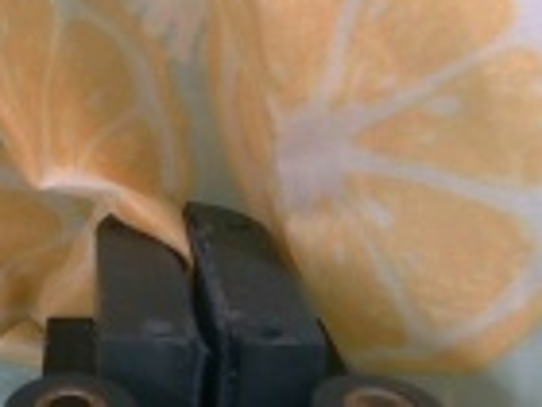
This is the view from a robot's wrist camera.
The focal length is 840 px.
- Is pixel [32, 153] in excess of 1 inch from the lens? Yes or no?
- Yes.
- Let me know the depth of pixel [331, 71]. A rough figure will do.
- 3 inches.
- What distance is the bag at pixel [404, 87] from the camera at? A rough figure will do.
- 3 inches.
- Find the depth of pixel [354, 203]. A rough figure will do.
- 3 inches.
- Check whether the distance from the camera to pixel [241, 281] exceeds 2 inches. Yes or no?
- Yes.
